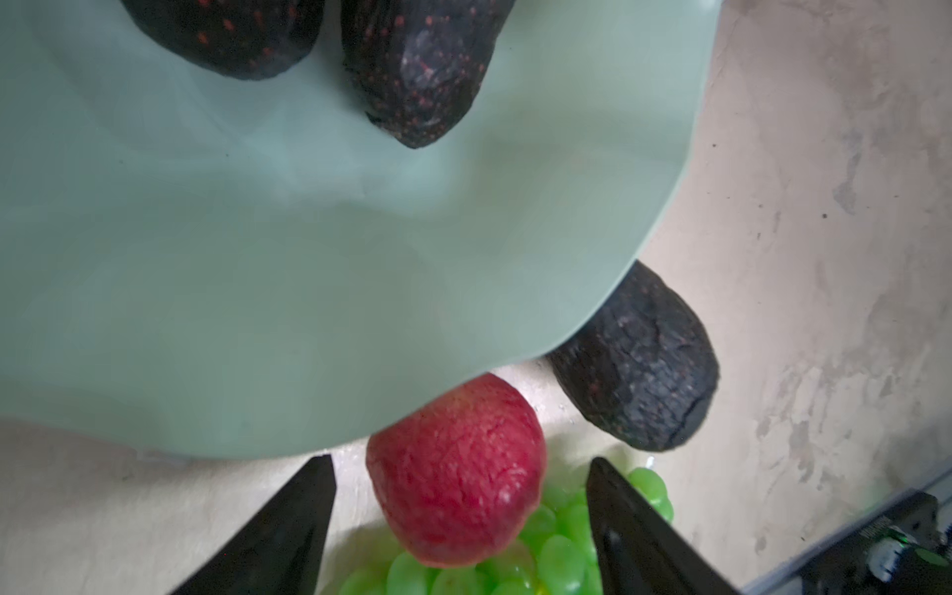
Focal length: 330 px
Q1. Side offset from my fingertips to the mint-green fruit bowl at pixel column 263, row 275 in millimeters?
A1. 52 mm to the left.

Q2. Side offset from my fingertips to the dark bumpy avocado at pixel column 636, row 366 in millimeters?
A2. 62 mm to the right.

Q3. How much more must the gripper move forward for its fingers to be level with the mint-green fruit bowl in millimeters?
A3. About 23 mm.

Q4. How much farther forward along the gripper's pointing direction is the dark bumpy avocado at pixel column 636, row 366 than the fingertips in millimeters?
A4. About 28 mm.

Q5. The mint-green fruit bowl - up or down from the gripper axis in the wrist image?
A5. Up.

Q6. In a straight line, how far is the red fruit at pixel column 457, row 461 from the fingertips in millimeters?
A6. About 5 mm.

